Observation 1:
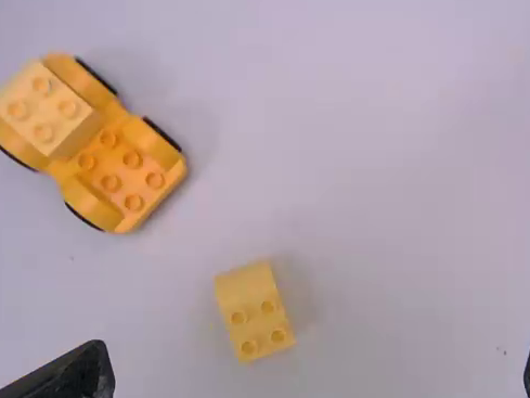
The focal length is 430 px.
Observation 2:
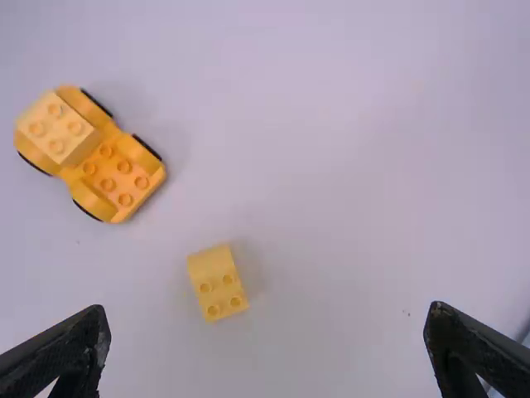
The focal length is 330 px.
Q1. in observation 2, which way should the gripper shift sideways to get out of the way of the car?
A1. right

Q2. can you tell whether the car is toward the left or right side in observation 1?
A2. left

